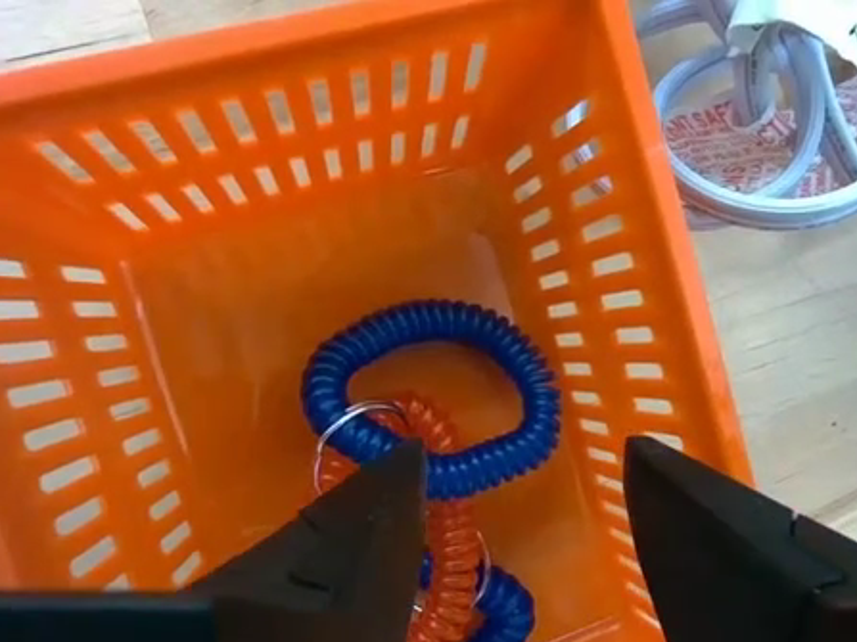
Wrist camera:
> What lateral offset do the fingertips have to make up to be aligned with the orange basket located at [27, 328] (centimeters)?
8.2cm to the left
